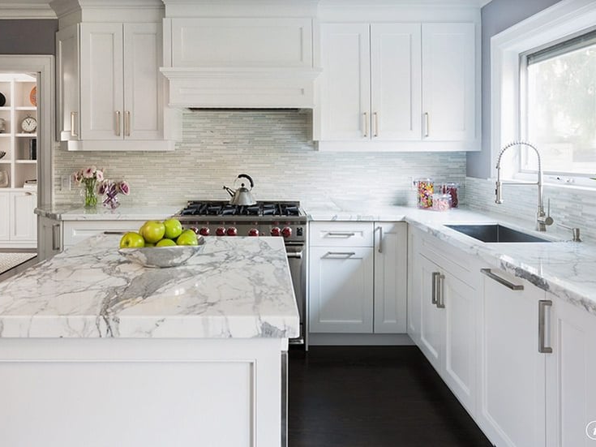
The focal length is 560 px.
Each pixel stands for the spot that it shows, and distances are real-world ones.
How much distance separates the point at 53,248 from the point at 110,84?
3.99 ft

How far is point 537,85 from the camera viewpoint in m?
3.50

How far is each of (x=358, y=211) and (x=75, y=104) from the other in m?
2.17

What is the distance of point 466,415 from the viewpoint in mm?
2792

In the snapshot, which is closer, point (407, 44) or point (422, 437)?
point (422, 437)

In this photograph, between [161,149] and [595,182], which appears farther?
[161,149]

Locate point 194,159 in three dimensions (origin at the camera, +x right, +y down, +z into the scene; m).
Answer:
(-0.81, -0.50, 4.35)

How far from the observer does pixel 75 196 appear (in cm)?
437

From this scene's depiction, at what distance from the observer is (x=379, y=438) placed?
8.37ft

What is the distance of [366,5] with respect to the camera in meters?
3.91

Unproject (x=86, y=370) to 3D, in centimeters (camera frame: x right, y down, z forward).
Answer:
(-49, 34, 129)

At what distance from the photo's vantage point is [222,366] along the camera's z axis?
51.1 inches

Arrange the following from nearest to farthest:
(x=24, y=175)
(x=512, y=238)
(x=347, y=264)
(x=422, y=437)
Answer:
(x=422, y=437)
(x=512, y=238)
(x=347, y=264)
(x=24, y=175)

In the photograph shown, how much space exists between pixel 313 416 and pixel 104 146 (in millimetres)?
2423

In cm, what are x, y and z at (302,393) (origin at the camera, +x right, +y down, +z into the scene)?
(2, 93, 307)

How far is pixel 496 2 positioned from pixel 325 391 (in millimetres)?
2710

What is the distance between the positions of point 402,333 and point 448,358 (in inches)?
37.9

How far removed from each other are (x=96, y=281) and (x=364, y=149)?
2741 mm

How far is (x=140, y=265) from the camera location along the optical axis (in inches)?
72.3

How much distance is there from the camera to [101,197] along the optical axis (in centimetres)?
433

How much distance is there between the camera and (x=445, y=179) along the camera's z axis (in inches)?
172

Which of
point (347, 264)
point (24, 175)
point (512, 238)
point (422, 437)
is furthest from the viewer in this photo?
point (24, 175)
